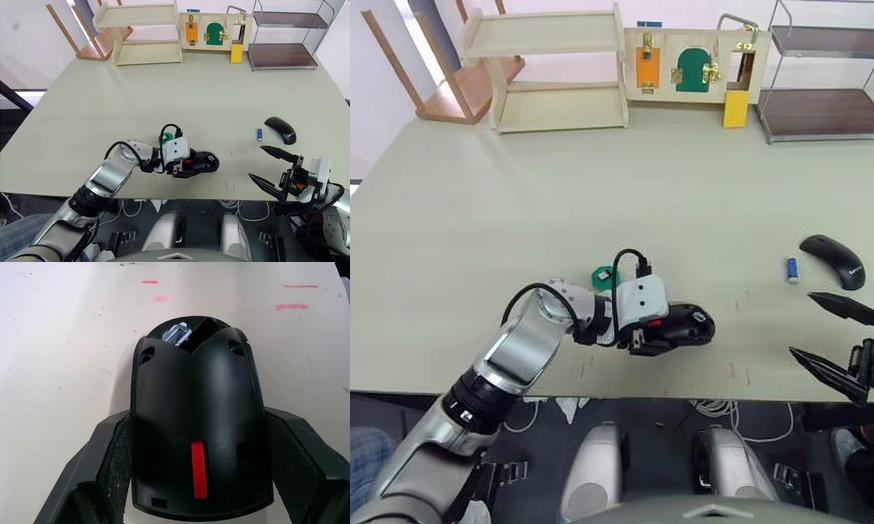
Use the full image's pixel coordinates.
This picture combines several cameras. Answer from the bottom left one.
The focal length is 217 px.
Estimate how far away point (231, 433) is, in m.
0.08
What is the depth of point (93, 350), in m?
0.13
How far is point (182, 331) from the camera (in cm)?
10.5
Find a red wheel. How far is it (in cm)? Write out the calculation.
Pixel: (200, 469)
Edges: (197, 440), (200, 498)
Apparent size = sqrt((200 - 197)^2 + (498 - 440)^2) = 58 px
True size ≈ 1.9 cm
Distance = focal length * true size / apparent size = 217 * 1.9 / 58 = 7.1 cm
